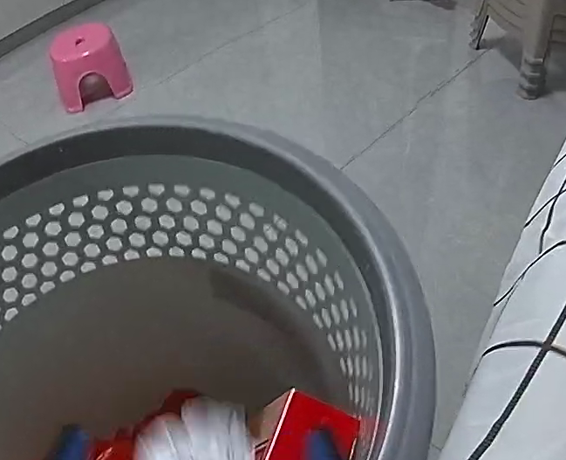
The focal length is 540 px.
depth to the point at (x=504, y=72): 1.68 metres
the point at (x=255, y=97) or the point at (x=52, y=301) in front: the point at (x=52, y=301)
deeper of the point at (x=491, y=298) and the point at (x=424, y=19): the point at (x=424, y=19)
the point at (x=71, y=92) distance to camera: 1.62 metres
the point at (x=358, y=205) depth estimate: 0.20 metres
estimated 3D distance, the point at (x=358, y=205) to the point at (x=424, y=19): 2.02 metres
measured distance the point at (x=71, y=92) to the point at (x=504, y=72): 1.44 metres
